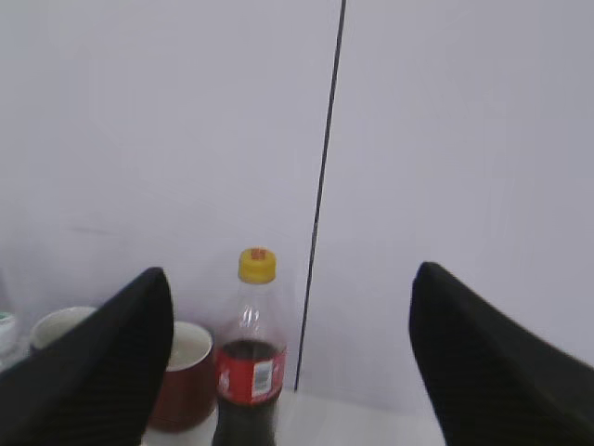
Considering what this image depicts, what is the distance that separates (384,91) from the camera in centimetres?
40.8

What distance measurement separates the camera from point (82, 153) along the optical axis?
1.609 feet

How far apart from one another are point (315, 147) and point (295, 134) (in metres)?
0.022

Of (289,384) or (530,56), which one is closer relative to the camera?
(530,56)

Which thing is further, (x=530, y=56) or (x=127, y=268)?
(x=127, y=268)

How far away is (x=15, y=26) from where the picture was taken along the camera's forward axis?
0.452 m

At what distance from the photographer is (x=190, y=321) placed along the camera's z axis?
0.540 m

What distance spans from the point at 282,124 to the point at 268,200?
0.260 ft

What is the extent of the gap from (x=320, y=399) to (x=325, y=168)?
27.7cm

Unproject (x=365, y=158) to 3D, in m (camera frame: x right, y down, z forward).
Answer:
(0.063, -0.045, 0.433)

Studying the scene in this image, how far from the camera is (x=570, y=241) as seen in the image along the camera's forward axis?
0.431m

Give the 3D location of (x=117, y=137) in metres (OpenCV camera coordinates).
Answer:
(-0.189, -0.072, 0.476)

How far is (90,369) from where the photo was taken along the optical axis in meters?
0.076

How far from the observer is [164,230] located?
0.505 metres

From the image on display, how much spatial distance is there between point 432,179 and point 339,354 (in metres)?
0.227

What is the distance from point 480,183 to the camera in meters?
0.425

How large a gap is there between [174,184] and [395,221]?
23.2 cm

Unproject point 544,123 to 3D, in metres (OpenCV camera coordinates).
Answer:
(0.212, -0.072, 0.398)

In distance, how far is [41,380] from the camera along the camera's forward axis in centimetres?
7.2

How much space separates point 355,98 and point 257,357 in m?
0.244
